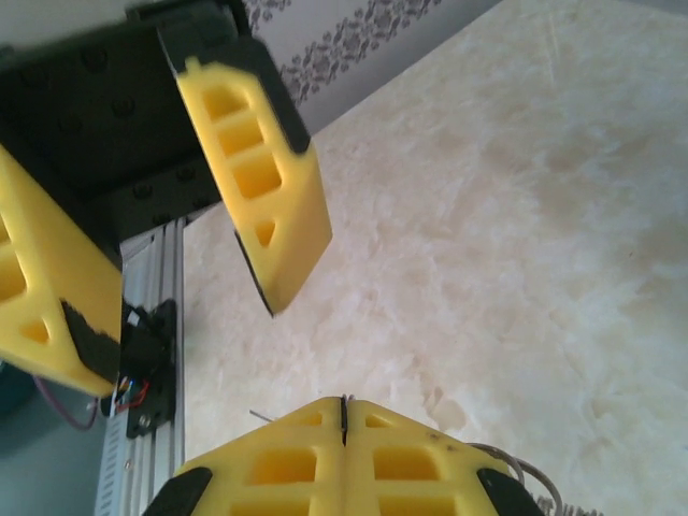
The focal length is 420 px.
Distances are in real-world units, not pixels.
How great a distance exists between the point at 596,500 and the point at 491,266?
0.200m

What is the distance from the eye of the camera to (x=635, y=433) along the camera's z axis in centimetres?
27.3

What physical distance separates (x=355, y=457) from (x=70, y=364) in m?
0.063

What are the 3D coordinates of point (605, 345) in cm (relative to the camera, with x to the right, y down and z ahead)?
(19.4, 6.2, 31.1)

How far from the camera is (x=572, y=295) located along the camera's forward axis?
34.5 cm

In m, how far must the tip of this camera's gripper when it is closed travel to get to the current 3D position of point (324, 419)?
0.014

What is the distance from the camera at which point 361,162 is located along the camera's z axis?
1.957 feet

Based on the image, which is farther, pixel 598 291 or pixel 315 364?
pixel 315 364

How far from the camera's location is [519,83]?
0.523 meters

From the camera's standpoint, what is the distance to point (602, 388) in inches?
11.68

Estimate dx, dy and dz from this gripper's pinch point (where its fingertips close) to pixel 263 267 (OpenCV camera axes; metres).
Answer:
(-0.019, -0.034, 0.001)

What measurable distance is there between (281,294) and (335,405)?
2.8 centimetres

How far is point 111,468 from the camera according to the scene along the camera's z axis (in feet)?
1.648

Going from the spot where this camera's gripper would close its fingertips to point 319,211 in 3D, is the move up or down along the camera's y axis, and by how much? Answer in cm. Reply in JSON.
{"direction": "up", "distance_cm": 4.9}

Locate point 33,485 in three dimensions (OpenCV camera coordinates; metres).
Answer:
(-0.413, 0.297, 0.558)

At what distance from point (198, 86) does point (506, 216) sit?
373 millimetres

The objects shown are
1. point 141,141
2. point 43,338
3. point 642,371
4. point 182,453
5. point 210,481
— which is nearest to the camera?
point 210,481

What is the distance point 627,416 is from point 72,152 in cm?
34.2

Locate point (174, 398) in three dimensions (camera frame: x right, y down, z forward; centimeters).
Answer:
(-20.8, 16.6, 51.5)

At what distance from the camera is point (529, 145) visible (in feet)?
1.503

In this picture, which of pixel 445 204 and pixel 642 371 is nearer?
pixel 642 371

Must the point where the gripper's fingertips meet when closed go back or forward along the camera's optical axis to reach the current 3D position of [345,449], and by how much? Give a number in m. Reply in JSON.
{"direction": "back", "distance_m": 0.024}

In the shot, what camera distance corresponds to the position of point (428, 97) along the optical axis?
1.988ft

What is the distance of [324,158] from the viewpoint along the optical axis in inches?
25.71

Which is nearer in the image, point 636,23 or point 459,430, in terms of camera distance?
point 459,430

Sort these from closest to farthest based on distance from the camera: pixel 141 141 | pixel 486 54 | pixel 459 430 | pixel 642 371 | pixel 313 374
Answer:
pixel 141 141 → pixel 642 371 → pixel 459 430 → pixel 313 374 → pixel 486 54

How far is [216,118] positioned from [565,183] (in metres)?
0.390
